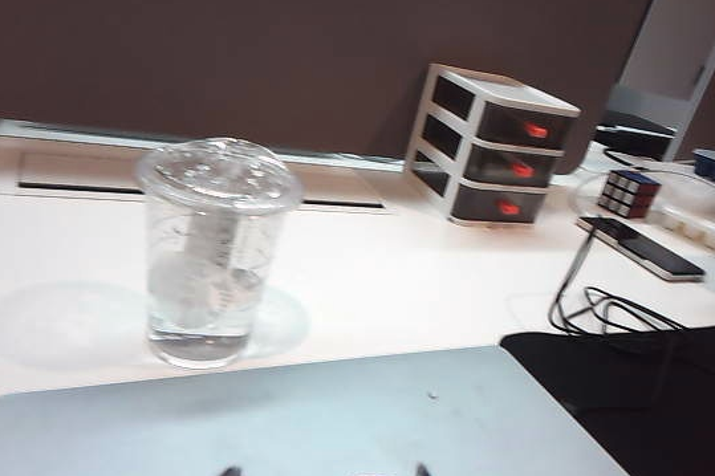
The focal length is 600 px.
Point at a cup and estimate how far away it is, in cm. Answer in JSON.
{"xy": [218, 255], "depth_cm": 33.7}
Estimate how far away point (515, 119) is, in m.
0.69
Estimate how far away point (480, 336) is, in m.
0.50
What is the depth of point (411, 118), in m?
0.81
